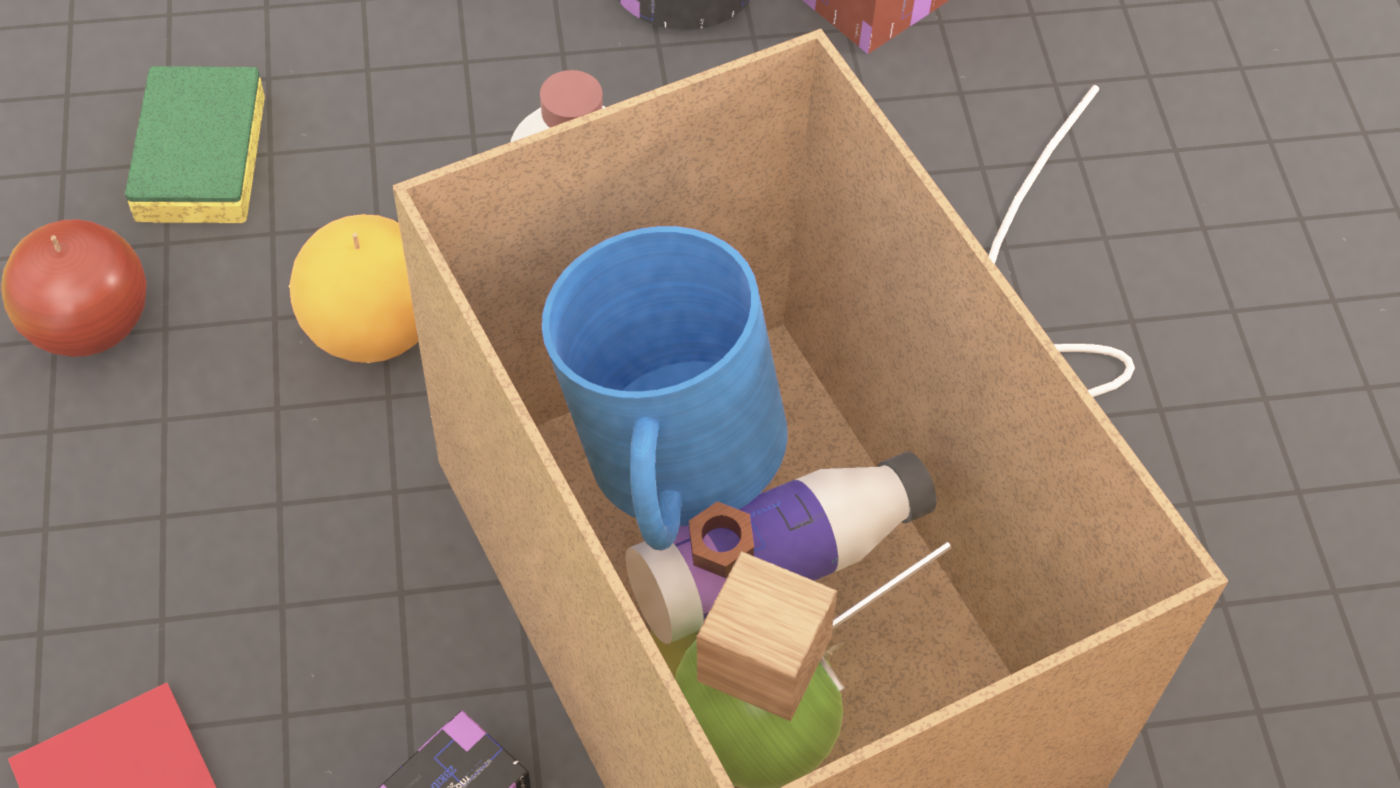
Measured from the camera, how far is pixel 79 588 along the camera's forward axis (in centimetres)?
90.4

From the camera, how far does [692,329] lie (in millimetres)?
837

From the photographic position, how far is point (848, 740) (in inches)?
34.29

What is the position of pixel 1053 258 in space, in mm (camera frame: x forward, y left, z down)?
(1030, -194, -74)

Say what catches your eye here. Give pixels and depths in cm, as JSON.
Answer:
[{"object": "mug", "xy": [660, 339], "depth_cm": 84.2}, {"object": "sponge", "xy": [196, 145], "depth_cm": 102.3}]

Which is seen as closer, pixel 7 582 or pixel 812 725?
pixel 812 725

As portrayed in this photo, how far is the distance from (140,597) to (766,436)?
1.069ft

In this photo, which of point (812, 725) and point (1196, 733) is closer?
point (812, 725)

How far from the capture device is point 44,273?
92.7cm

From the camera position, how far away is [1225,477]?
3.142 ft

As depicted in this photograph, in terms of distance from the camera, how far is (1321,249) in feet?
3.41

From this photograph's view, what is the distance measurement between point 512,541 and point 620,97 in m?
0.35

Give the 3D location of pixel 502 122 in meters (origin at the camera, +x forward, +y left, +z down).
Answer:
(1.071, 0.113, -0.155)

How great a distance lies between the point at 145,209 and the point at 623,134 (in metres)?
0.34

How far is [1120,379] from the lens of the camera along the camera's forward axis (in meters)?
0.98

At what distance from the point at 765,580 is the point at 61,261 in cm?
41.6

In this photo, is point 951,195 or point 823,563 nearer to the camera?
point 823,563

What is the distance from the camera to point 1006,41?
1.12 m
